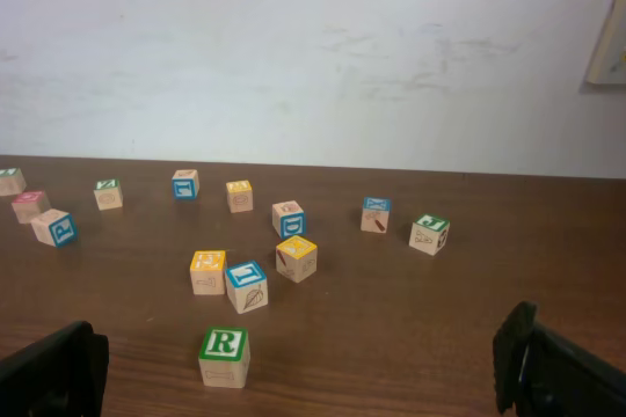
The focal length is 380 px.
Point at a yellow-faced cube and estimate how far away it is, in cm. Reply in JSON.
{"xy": [209, 260], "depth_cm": 35.9}
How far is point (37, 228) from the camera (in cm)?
43.1
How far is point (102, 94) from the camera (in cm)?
61.6
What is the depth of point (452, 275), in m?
0.379
